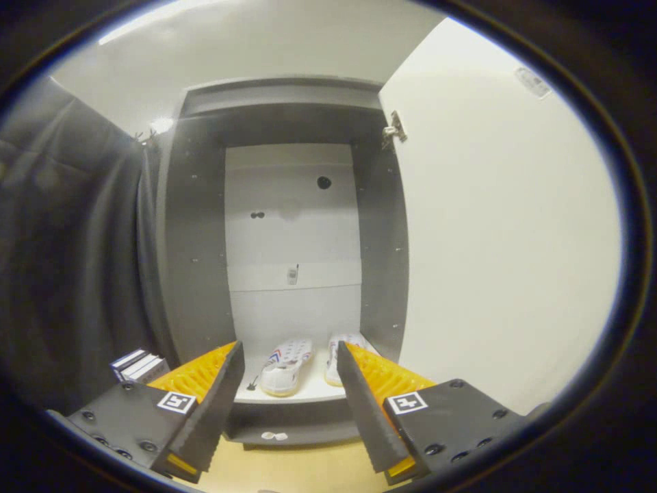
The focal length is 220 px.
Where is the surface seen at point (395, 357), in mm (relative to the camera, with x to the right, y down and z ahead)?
(130, 228, 349)

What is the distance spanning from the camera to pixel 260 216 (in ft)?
1.768

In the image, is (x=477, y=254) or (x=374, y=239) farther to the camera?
(x=374, y=239)

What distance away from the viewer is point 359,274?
1.913 feet

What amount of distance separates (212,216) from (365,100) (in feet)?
1.338

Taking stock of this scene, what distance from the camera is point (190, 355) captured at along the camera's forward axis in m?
0.239

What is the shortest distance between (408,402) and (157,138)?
1186 millimetres

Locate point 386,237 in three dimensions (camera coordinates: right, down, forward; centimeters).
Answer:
(11.0, -2.0, 41.5)

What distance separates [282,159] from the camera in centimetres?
55.3

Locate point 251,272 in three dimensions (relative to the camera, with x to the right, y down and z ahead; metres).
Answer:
(-0.191, 0.075, 0.531)

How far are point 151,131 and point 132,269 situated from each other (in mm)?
741

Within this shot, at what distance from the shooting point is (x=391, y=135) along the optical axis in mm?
332

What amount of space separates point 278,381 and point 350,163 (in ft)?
1.981

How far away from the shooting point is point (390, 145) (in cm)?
34.8

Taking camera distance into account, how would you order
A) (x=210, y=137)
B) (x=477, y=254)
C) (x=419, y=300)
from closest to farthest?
1. (x=477, y=254)
2. (x=419, y=300)
3. (x=210, y=137)

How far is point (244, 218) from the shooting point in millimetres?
530

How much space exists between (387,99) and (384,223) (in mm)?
272

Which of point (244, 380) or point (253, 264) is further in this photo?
point (253, 264)

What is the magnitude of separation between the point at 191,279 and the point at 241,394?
0.787ft

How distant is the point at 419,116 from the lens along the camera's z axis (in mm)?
242

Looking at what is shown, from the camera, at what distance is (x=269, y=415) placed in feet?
1.215

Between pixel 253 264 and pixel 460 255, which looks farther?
pixel 253 264

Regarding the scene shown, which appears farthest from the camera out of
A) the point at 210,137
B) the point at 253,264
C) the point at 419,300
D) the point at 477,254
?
the point at 253,264
